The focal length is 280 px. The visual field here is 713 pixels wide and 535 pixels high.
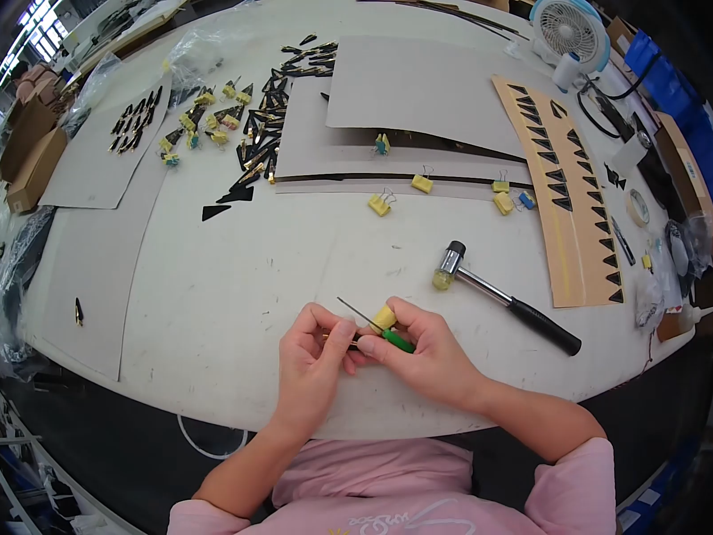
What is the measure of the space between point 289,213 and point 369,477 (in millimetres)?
375

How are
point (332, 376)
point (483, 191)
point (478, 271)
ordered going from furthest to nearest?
point (483, 191) → point (478, 271) → point (332, 376)

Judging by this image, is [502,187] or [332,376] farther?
[502,187]

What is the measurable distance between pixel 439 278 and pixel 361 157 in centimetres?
19.2

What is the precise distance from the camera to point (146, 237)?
343mm

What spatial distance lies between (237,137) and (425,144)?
0.997ft

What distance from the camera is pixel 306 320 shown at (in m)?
0.25

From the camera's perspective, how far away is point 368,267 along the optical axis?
1.071 feet

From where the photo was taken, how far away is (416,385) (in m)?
0.22

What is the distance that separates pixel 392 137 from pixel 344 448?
1.502ft

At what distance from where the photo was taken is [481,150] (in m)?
0.35

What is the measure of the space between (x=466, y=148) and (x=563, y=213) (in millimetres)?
187

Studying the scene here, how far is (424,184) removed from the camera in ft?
1.14

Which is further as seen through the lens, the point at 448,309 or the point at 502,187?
the point at 502,187

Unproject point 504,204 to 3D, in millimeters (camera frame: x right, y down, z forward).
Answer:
(206, -87, 336)

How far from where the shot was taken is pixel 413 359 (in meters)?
0.22

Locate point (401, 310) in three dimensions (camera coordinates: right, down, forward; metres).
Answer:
(0.041, 0.038, 0.244)

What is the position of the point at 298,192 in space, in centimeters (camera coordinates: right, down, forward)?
(-7.8, -10.2, 36.0)

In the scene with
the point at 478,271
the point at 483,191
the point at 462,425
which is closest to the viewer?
the point at 462,425

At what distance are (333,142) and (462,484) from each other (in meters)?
0.56

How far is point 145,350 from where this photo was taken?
29.0 centimetres

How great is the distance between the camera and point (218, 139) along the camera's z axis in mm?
374
